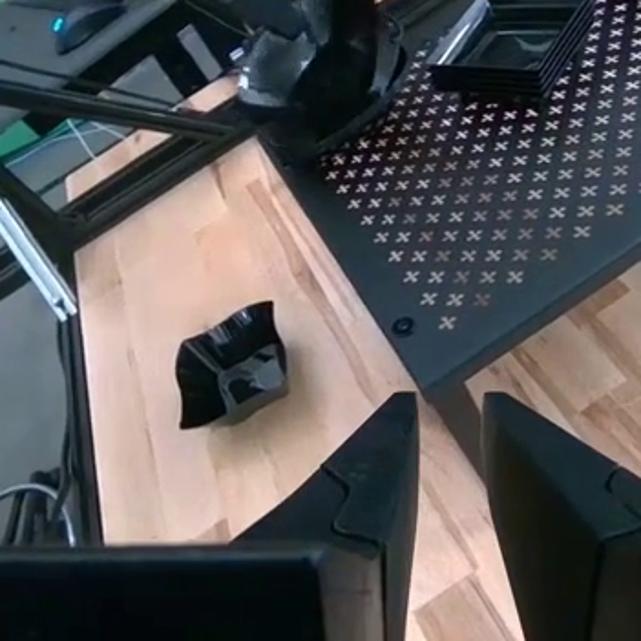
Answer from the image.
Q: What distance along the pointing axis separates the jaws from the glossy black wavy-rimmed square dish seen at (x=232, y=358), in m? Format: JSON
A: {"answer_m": 0.308}
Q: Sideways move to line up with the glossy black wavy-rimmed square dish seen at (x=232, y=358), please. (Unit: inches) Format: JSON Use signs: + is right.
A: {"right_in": -5.4}
